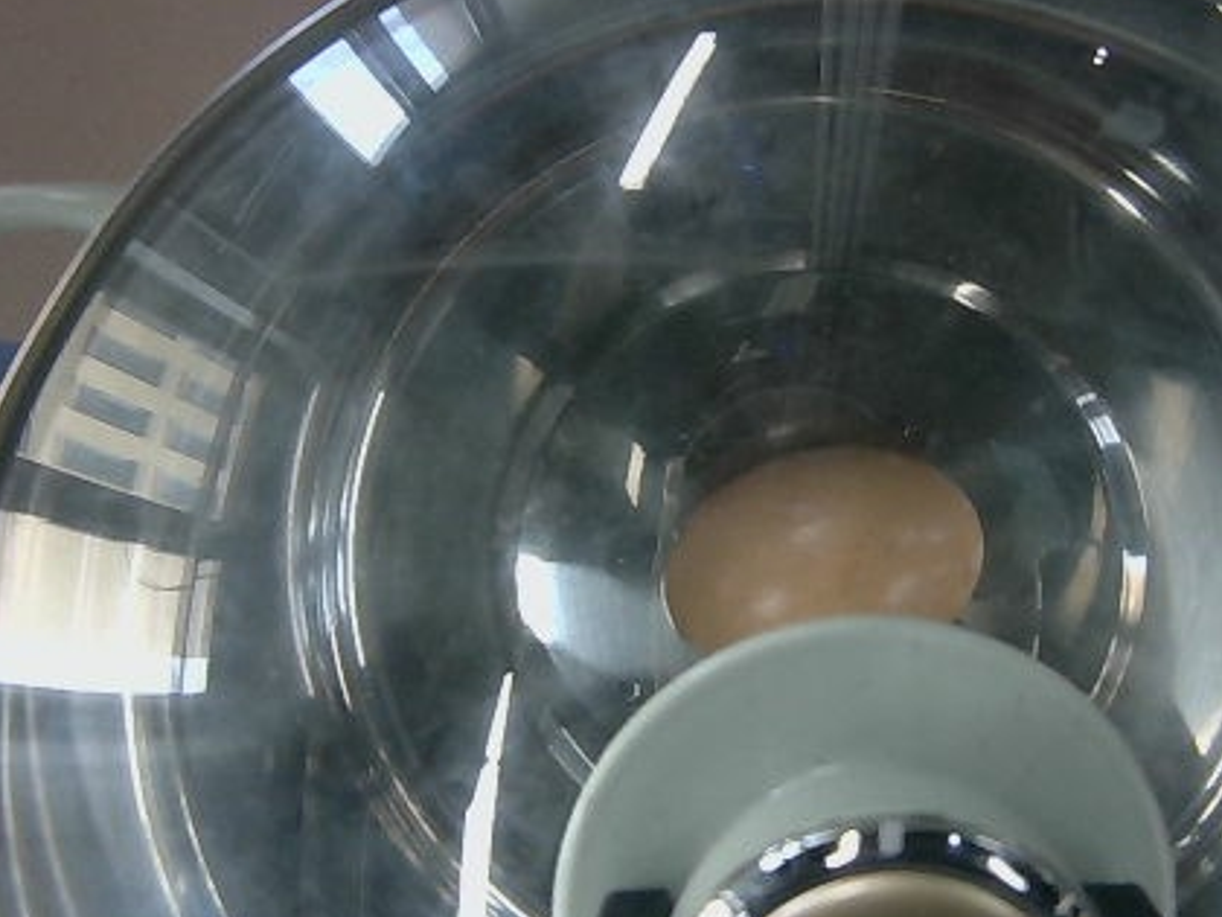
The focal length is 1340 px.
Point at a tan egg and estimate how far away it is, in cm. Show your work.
Pixel: (830, 531)
Opposite edges: (670, 562), (979, 521)
Size in the image = √((979 - 670)² + (562 - 521)²) = 312 px
Real size ≈ 5.9 cm
Distance from the camera = focal length · real size / size in the image = 1340 · 5.9 / 312 = 25.3 cm
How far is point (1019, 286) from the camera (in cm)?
26.2
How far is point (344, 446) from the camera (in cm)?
23.0
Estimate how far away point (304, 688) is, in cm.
23.3
